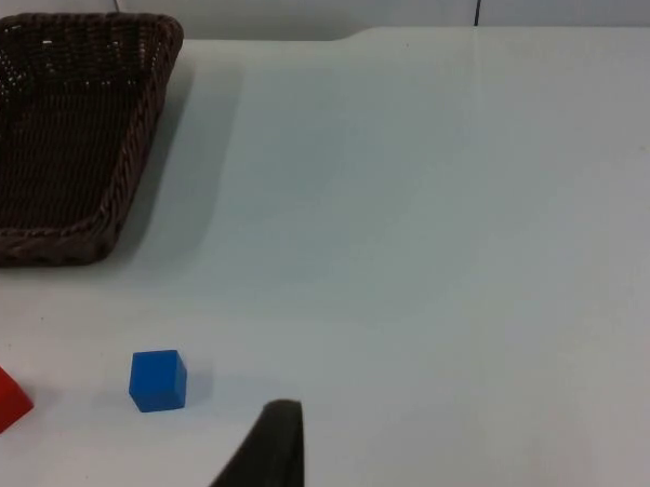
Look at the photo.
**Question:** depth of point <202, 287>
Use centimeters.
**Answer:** 50.0

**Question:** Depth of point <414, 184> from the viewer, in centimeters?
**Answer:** 56.6

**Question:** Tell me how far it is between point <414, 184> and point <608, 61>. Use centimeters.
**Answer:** 26.8

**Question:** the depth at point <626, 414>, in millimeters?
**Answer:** 414

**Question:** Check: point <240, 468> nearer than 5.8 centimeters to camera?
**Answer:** No

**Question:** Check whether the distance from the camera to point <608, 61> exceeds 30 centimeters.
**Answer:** Yes

